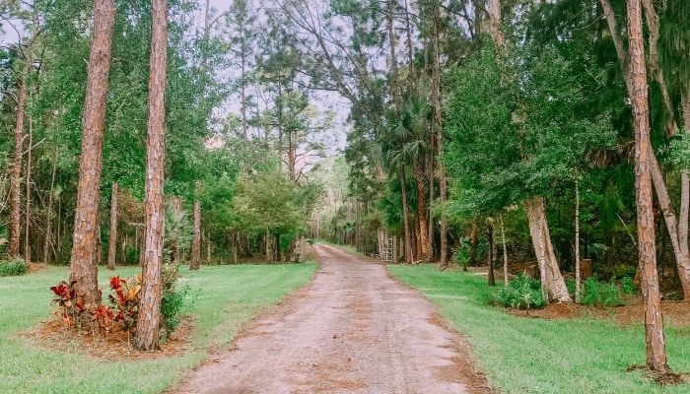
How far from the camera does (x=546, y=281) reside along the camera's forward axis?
13.4m

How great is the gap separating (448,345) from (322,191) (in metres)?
31.4

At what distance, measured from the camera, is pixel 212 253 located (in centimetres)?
4422

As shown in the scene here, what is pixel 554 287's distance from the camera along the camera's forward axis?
523 inches

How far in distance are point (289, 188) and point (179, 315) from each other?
75.5 feet

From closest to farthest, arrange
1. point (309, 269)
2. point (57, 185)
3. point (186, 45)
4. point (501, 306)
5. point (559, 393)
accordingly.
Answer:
point (559, 393) → point (501, 306) → point (186, 45) → point (309, 269) → point (57, 185)

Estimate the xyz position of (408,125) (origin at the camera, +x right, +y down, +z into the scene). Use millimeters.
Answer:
(3786, -4256, 29469)

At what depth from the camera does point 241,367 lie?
6715 mm

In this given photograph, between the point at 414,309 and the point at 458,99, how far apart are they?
596 cm

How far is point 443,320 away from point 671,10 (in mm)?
8230

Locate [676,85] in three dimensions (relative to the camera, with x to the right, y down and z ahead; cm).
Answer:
(753, -254, 1123)

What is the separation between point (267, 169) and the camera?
104 feet

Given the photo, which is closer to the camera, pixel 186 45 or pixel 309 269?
pixel 186 45

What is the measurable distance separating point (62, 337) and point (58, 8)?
9.04 meters

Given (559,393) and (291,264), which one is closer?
(559,393)

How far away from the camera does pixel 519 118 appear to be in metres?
12.8

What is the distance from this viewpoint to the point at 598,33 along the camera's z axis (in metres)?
13.9

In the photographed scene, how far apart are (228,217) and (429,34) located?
1761 cm

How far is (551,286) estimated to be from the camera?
13367 millimetres

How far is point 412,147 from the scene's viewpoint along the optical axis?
93.0 feet

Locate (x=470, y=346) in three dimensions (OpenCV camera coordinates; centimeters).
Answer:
(204, 242, 802)

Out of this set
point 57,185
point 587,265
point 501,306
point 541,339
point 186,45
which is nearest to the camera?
point 541,339

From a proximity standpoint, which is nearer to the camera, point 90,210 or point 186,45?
point 90,210
